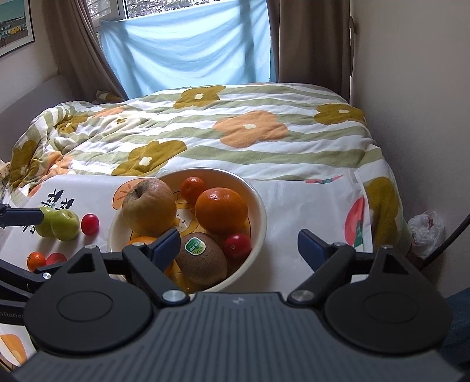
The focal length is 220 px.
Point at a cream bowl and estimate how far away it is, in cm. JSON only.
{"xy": [260, 212], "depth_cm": 25.2}
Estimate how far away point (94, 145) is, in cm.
94.7
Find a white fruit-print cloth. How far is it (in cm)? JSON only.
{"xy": [294, 206], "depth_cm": 30.0}
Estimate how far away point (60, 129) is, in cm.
100.2
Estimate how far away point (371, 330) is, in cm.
3.7
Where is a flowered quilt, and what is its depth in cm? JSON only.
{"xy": [235, 132], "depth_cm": 82.0}
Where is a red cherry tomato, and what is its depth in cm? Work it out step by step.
Position in the image: (236, 245)
Edge pixels: (225, 255), (249, 238)
Size in pixels = sqrt((249 - 225)^2 + (255 - 238)^2) = 29 px
Physical size ≈ 3.1 cm
Depth = focal length * physical size / size in pixels = 220 * 3.1 / 29 = 23.5 cm
